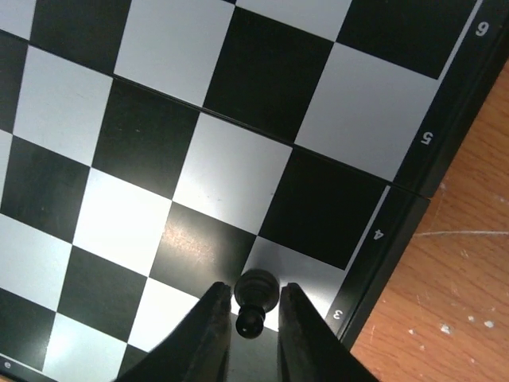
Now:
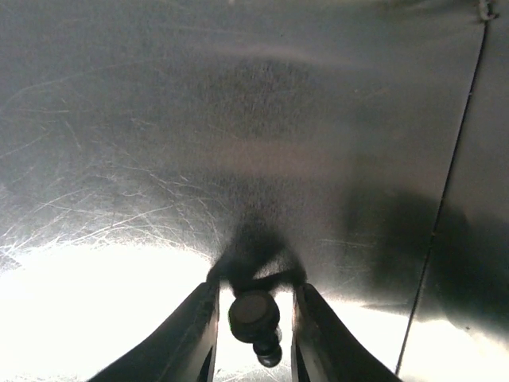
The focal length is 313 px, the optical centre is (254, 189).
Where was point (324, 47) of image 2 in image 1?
out of view
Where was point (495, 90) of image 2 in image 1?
out of view
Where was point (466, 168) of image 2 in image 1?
out of view
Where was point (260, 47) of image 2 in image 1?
out of view
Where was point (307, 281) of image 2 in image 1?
on the gripper
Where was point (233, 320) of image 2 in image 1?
moved
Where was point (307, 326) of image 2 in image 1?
on the gripper
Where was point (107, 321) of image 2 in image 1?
out of view
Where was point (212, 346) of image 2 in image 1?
on the gripper
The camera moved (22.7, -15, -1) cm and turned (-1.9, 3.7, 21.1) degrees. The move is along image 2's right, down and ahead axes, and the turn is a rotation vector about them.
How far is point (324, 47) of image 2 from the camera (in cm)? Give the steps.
Same point in image 1: out of view, so can't triangulate
Estimated depth ≈ 7.8 cm
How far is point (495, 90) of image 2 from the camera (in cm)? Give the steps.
Same point in image 1: out of view, so can't triangulate
Estimated depth ≈ 7.3 cm
